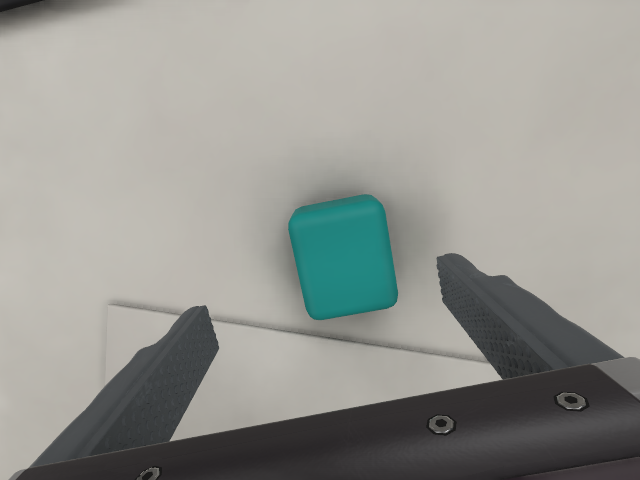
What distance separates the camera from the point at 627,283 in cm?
25.3

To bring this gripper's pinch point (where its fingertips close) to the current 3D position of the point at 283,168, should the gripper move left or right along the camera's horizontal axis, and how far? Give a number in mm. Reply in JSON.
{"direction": "left", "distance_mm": 25}

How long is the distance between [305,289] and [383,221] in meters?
0.058

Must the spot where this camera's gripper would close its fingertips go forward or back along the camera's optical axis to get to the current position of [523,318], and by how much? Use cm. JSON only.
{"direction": "back", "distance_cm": 7.6}

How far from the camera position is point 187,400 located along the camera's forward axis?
14.6 centimetres

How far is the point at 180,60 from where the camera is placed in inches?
8.81

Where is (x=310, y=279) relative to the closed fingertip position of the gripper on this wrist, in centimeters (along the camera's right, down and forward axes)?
(-0.7, -0.9, 3.0)

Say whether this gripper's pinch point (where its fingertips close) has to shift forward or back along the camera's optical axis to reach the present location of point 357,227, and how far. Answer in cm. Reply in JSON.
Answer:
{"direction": "forward", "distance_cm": 2.2}

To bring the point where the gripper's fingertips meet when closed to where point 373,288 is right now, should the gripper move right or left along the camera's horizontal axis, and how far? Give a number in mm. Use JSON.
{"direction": "right", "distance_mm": 28}

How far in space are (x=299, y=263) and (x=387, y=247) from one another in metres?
0.049

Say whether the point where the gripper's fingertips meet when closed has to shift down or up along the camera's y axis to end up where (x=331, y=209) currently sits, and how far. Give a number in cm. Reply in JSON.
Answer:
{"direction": "up", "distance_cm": 4.7}

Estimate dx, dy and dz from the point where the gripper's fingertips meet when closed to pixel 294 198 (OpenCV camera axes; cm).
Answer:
(-1.8, -5.7, 5.9)

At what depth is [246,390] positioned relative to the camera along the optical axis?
27.1 centimetres

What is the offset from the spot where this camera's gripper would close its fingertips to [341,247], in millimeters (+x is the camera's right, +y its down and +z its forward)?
(10, -27, 25)

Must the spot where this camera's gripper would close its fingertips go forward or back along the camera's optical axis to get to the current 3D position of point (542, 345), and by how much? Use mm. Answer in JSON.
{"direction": "back", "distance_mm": 89}

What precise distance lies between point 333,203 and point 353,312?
64 millimetres

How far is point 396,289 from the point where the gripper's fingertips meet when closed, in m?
0.054

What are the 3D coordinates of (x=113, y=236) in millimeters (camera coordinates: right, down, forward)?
(-135, -2, 249)

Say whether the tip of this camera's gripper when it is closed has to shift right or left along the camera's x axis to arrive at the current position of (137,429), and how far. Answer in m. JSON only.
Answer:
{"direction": "left", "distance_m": 0.056}

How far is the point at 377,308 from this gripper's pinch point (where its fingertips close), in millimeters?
47
